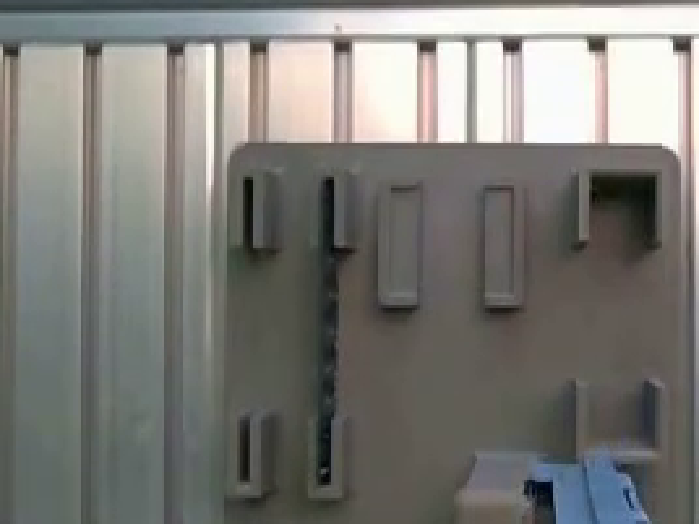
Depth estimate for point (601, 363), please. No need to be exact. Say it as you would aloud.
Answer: Forty-five centimetres.
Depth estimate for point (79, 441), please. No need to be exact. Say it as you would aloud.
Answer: Fifty-one centimetres.
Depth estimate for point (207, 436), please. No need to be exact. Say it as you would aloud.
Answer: Fifty centimetres.
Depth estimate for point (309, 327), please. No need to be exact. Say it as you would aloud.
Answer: Forty-eight centimetres.
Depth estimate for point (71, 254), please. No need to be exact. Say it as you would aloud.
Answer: Fifty-one centimetres.
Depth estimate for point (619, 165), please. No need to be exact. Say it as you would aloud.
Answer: Forty-six centimetres.
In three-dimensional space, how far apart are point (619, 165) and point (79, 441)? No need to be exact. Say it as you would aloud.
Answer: Twenty-eight centimetres.
